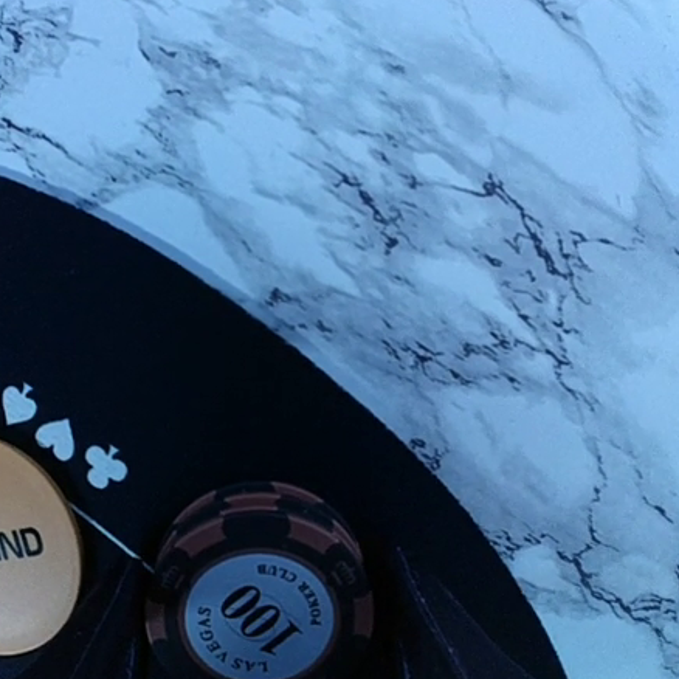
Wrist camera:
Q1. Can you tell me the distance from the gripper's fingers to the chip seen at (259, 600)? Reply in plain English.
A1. The separation between the fingertips and the chip seen at (259, 600) measures 0.5 inches.

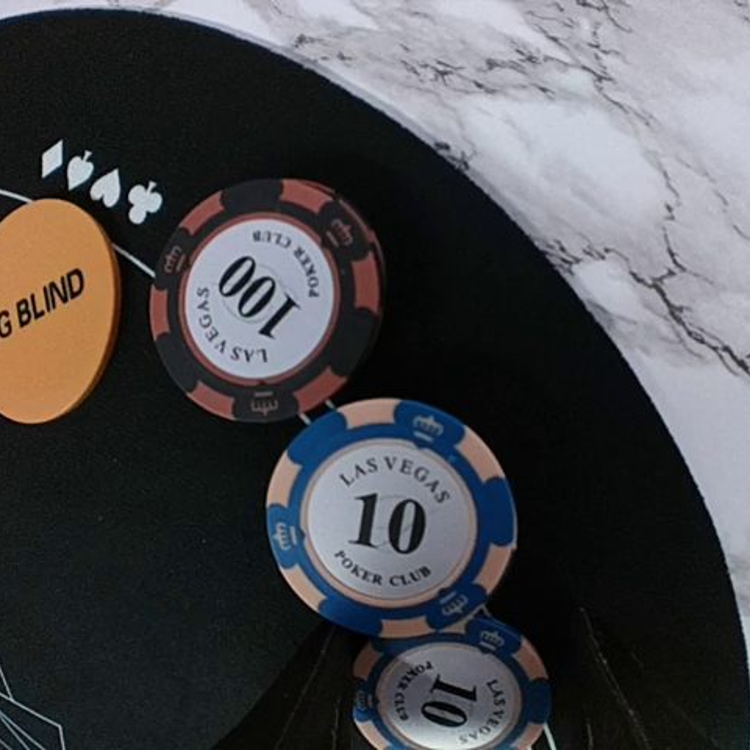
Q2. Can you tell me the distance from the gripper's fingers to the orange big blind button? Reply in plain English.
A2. The separation between the fingertips and the orange big blind button measures 4.4 inches.

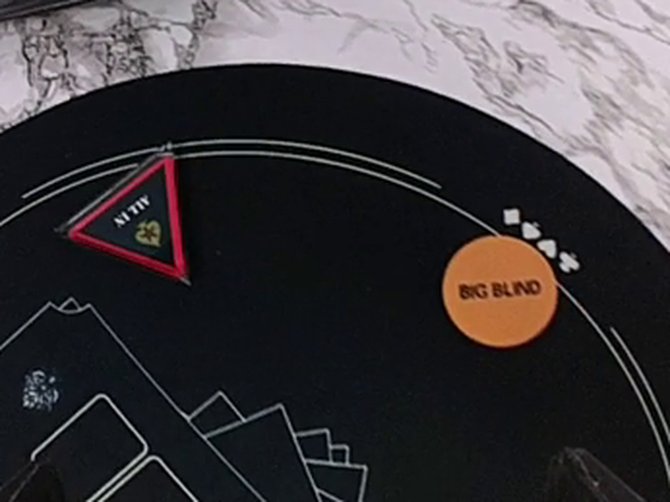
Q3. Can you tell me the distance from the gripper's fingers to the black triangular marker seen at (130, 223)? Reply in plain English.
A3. The separation between the fingertips and the black triangular marker seen at (130, 223) measures 8.7 inches.

